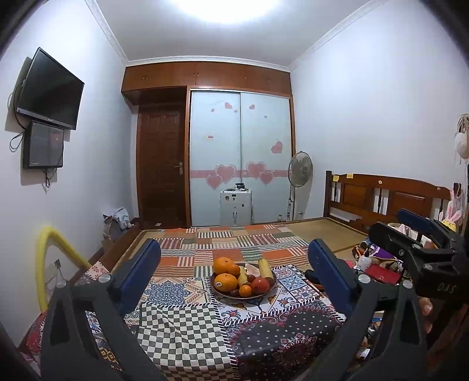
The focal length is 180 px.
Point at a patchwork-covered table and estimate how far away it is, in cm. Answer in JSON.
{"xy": [182, 337], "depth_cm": 26.5}
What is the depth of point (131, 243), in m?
1.111
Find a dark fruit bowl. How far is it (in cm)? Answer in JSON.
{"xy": [265, 294], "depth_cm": 40.9}
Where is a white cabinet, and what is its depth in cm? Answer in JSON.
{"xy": [236, 207], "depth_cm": 206.4}
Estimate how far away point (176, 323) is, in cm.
31.4
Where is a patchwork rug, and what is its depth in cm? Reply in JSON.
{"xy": [234, 243], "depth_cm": 124.7}
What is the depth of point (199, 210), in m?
2.378
